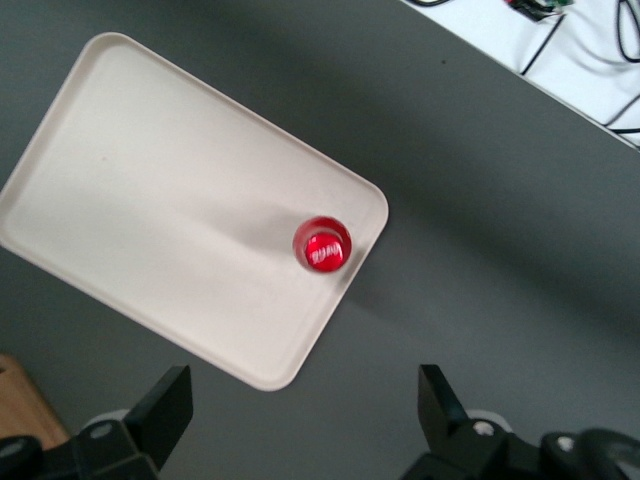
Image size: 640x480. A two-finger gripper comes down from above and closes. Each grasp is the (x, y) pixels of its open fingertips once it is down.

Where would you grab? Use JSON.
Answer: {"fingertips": [[289, 269], [355, 220]]}

